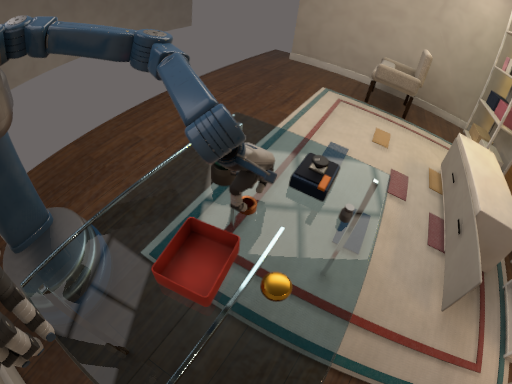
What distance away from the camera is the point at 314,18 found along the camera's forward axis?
143.88 inches

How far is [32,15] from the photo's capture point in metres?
2.653

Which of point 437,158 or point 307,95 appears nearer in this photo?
point 437,158

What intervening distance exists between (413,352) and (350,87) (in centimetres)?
356.5

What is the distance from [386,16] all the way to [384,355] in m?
4.253

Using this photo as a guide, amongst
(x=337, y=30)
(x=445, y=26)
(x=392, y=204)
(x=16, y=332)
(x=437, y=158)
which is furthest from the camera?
(x=337, y=30)

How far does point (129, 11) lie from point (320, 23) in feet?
13.590

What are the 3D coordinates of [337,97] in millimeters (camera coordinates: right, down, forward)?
(1050, -1217, 3144)

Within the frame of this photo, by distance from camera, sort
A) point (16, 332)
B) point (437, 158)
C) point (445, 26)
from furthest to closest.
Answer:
point (445, 26), point (437, 158), point (16, 332)

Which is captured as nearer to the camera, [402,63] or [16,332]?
[16,332]

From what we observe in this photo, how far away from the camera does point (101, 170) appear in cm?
177.1

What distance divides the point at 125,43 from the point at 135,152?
1.508 m

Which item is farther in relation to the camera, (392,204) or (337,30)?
(337,30)

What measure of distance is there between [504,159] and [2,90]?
4.390 m

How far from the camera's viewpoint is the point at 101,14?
12.813 ft

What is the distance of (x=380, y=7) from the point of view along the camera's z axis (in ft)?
9.892

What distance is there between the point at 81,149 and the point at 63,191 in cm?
52.4

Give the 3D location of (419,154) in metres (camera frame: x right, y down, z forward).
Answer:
(1.728, -0.396, 2.405)

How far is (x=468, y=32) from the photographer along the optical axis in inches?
97.43

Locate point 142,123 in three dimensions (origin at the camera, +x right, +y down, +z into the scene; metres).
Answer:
(-1.071, -0.646, 2.279)

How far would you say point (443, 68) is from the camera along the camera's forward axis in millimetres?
3039

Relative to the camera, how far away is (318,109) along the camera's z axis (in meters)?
2.787

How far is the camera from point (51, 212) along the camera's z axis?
108.1cm
